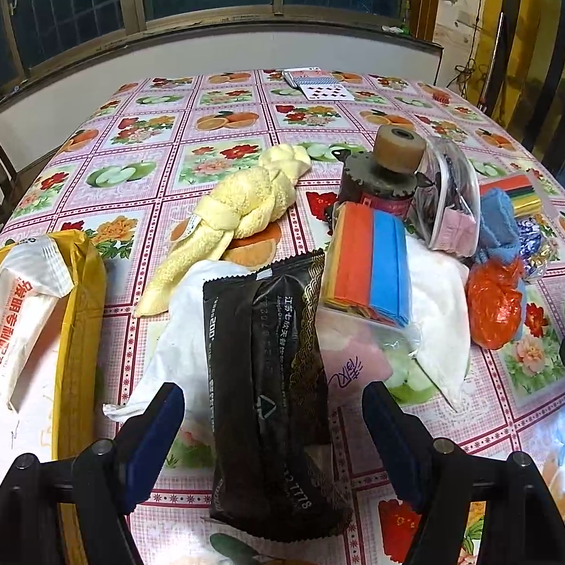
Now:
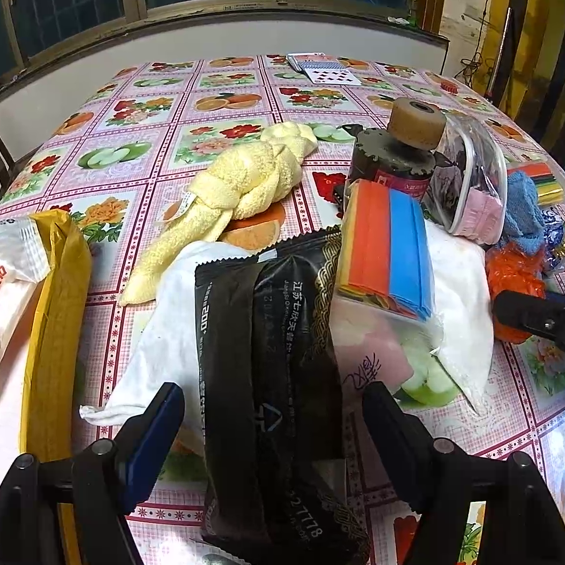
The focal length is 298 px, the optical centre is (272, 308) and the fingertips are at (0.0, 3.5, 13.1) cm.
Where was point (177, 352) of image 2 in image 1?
[189, 356]
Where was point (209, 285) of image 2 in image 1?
[215, 299]
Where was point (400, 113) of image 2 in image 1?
[383, 141]
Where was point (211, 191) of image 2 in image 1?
[214, 214]
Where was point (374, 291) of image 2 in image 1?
[356, 303]
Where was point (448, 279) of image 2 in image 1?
[427, 290]
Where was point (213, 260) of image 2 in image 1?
[218, 277]
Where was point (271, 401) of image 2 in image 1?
[267, 394]
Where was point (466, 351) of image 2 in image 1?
[443, 354]
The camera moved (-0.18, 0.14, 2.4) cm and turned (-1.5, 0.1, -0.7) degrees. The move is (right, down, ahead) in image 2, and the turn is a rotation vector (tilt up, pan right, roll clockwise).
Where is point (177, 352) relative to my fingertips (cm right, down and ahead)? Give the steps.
Same point in image 1: (189, 356)
Lens distortion: too large to triangulate
Depth ≈ 13.0 cm
Right of the camera ≈ -4.3 cm
Down from the camera ≈ 2.0 cm
From the fingertips = (right, down, depth) - fingertips = (-4.3, 2.0, 13.0) - (0.0, 3.5, 13.1) = (-4.3, -1.5, -0.1) cm
Between the fingers? maybe
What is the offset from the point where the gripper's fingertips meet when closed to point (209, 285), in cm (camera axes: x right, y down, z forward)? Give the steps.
Same point in image 1: (215, 299)
Lens distortion: small
Corrected for the turn = (215, 299) rotated by (1.5, -0.1, 0.7) degrees = (215, 290)
Shift in x = 215 - 209 = 6 px, too small to triangulate
Depth ≈ 12.7 cm
Right of the camera = (x - centre x) * depth / focal length = (209 - 272) * 12.7 / 298 = -2.7 cm
Down from the camera = (y - centre y) * depth / focal length = (285 - 308) * 12.7 / 298 = -1.0 cm
From the fingertips = (right, down, depth) - fingertips = (-2.7, -1.0, 12.7) - (0.0, 3.5, 13.1) = (-2.7, -4.5, -0.4) cm
Between the fingers? no
